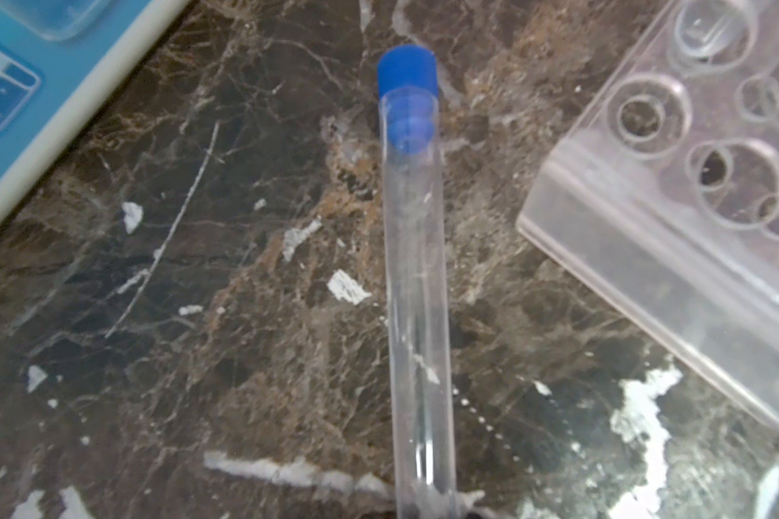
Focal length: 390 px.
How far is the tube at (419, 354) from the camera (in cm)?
9.9
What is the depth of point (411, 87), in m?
0.101
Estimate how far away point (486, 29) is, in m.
0.108
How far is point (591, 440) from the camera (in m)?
0.096
